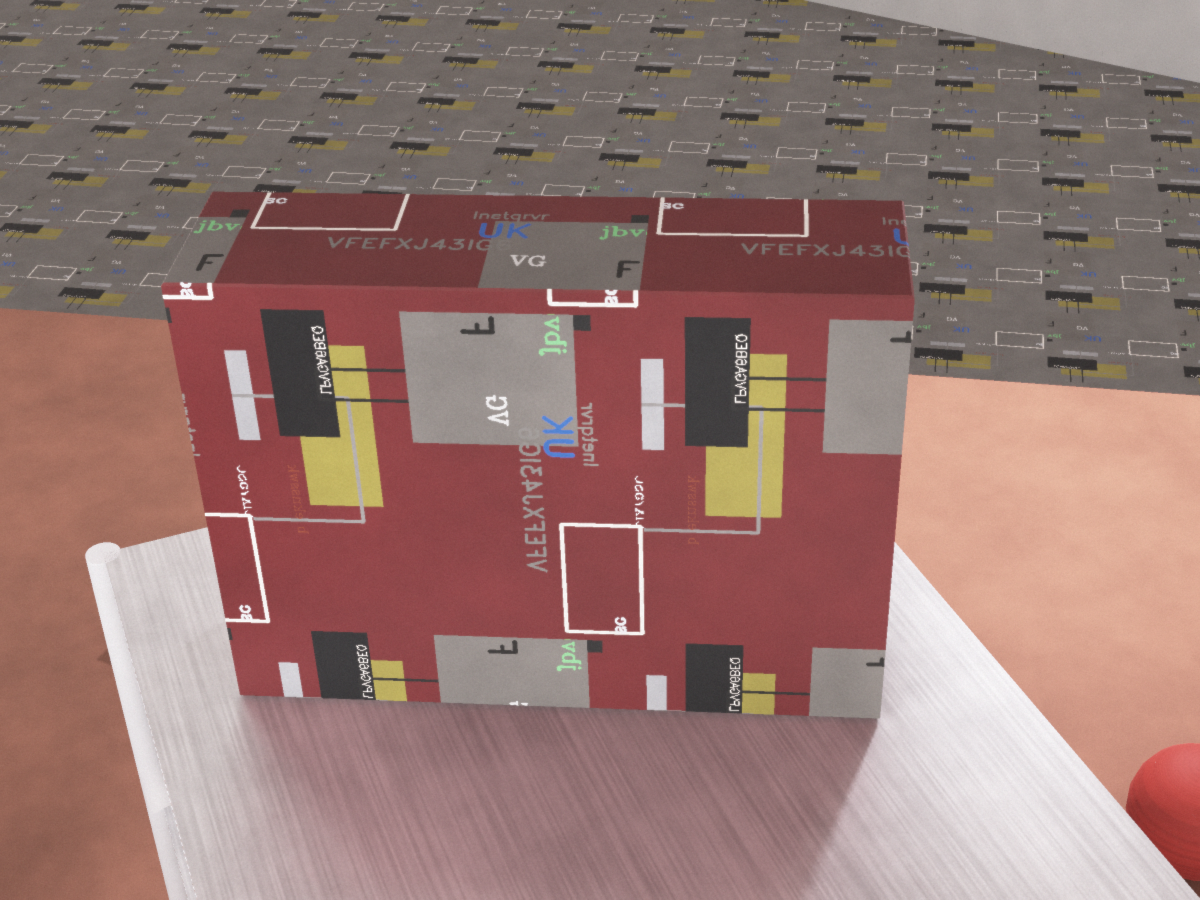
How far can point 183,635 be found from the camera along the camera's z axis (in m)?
0.70

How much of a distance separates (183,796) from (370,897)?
0.08m

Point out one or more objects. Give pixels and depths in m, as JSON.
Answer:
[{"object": "box", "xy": [550, 445], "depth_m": 0.592}]

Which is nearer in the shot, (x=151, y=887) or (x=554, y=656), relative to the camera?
(x=554, y=656)

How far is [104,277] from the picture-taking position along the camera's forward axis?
3085 mm

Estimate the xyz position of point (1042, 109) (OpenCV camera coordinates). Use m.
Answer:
(0.849, -0.653, 3.512)

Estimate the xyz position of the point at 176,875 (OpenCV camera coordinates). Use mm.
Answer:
(-195, 196, 842)

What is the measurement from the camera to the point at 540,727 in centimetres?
65.2

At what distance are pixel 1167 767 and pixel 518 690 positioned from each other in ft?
1.42

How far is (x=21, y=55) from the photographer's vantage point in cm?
386.7

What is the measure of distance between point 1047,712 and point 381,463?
1.915ft

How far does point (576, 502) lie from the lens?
0.60 meters

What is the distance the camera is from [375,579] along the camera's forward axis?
63.1 centimetres

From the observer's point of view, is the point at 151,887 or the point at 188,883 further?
the point at 151,887

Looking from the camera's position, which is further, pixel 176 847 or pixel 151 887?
pixel 151 887

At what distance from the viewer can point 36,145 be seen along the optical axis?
138.14 inches

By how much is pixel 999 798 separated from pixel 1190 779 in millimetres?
353

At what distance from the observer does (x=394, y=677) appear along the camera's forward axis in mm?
657
